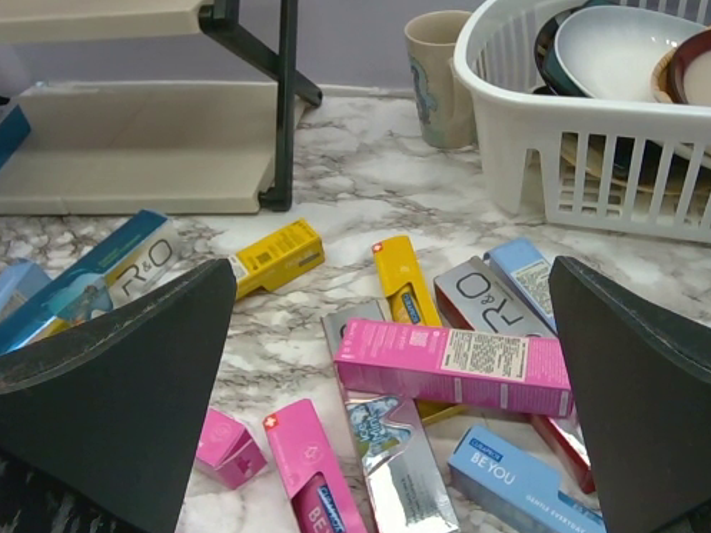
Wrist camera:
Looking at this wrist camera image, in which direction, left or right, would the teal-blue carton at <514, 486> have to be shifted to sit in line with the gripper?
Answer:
Left.
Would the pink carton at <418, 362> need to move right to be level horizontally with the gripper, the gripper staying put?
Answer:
No.
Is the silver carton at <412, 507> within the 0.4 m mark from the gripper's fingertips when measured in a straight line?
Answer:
Yes.
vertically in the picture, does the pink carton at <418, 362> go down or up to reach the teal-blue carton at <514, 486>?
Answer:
Down.
